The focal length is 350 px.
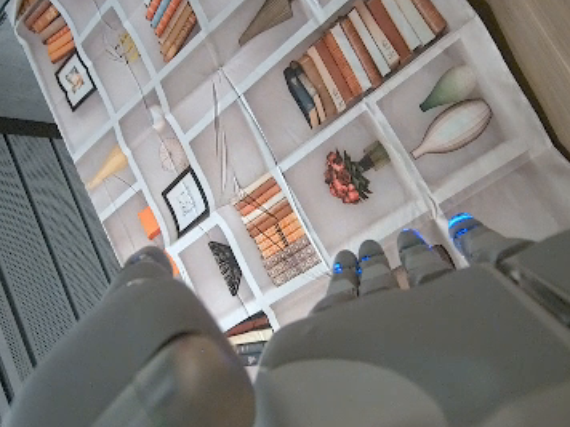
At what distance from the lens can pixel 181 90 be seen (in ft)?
2.408

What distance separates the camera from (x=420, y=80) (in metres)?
0.552

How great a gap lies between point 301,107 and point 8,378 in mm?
1226

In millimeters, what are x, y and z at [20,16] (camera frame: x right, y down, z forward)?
(-674, -461, 886)

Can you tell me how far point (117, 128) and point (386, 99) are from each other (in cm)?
59.5

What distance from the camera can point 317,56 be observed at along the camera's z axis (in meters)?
0.619

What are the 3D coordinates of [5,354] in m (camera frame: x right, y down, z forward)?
(-0.902, 0.417, 1.155)

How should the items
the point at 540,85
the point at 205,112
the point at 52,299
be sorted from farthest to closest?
the point at 52,299 → the point at 205,112 → the point at 540,85

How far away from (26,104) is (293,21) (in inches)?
56.17

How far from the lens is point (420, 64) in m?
0.537

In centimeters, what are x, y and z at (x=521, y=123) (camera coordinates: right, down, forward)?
(34.8, -12.2, 52.1)

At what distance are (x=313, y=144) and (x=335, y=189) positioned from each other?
0.083m

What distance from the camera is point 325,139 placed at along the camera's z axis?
61.7 centimetres

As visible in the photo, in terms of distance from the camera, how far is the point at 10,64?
50.82 inches

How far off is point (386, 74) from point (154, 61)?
50.0 cm

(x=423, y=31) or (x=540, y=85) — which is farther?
(x=423, y=31)

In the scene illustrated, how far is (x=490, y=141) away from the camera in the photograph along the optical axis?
1.756 ft

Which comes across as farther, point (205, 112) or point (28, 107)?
point (28, 107)

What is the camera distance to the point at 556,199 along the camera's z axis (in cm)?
50.1

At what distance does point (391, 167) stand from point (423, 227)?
105 millimetres

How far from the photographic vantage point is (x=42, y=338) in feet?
4.148

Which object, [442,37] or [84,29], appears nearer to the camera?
[442,37]

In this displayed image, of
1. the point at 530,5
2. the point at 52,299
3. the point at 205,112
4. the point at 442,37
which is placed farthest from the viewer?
the point at 52,299
